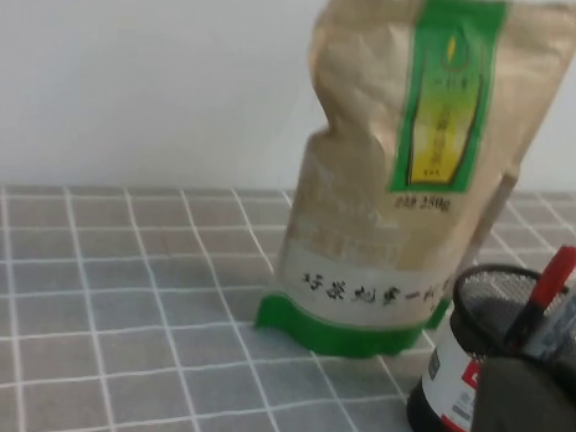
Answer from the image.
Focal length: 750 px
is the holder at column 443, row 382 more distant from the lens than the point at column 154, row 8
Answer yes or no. No
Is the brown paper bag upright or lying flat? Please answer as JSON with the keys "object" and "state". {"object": "brown paper bag", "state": "upright"}
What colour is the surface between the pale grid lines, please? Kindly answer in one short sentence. The surface between the lines is grey.
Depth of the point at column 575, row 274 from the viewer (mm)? 667 millimeters
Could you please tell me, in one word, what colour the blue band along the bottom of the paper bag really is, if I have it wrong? Green
